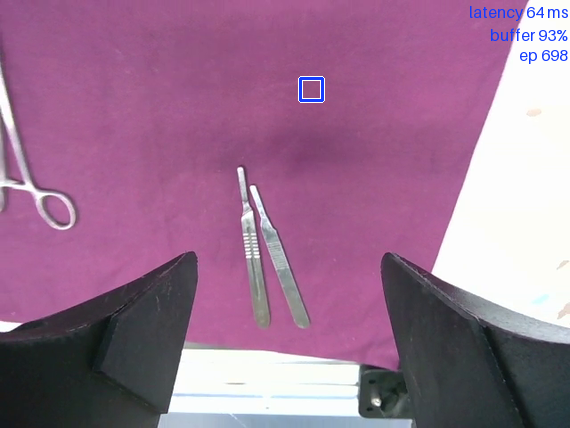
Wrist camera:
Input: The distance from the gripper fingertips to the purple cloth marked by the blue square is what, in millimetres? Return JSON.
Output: {"result_mm": 93}
